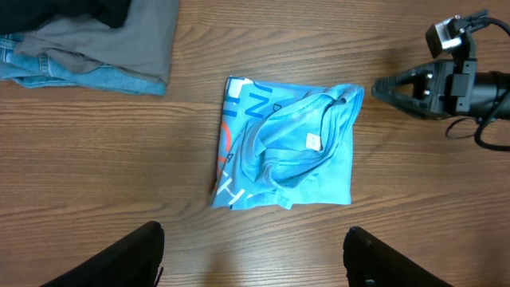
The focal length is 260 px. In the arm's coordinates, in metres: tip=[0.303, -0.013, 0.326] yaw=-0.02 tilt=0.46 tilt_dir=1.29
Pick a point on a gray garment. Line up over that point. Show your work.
Gray garment: pixel (85, 45)
Going straight down, the gripper lands at: (230, 163)
Gap right in the picture ≈ -0.188 m
Gap up in the picture ≈ 0.154 m
Picture right, in the arm's axes = (cos(yaw), sin(yaw)) = (cos(-0.02), sin(-0.02)) = (1.000, -0.020)
Picture up, in the arm's axes = (-sin(yaw), cos(yaw)) = (0.020, 1.000)
Move = gap right × picture right + gap up × picture up = -0.188 × (1.000, -0.020) + 0.154 × (0.020, 1.000) = (-0.185, 0.158) m
Goal = tip + move = (0.303, -0.013) + (-0.185, 0.158) = (0.118, 0.145) m
Distance to move = √((-0.185)² + 0.158²) = 0.243 m
Lined up already (within 0.02 m)? 0.243 ≥ 0.02, so no
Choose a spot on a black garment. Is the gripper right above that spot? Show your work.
Black garment: pixel (25, 14)
Going straight down, the gripper lands at: (230, 163)
Gap right in the picture ≈ -0.231 m
Gap up in the picture ≈ 0.171 m
Picture right, in the arm's axes = (cos(yaw), sin(yaw)) = (cos(-0.02), sin(-0.02)) = (1.000, -0.020)
Picture up, in the arm's axes = (-sin(yaw), cos(yaw)) = (0.020, 1.000)
Move = gap right × picture right + gap up × picture up = -0.231 × (1.000, -0.020) + 0.171 × (0.020, 1.000) = (-0.228, 0.176) m
Goal = tip + move = (0.303, -0.013) + (-0.228, 0.176) = (0.075, 0.163) m
Distance to move = √((-0.228)² + 0.176²) = 0.288 m
Lined up (within 0.02 m)? 0.288 ≥ 0.02, so no
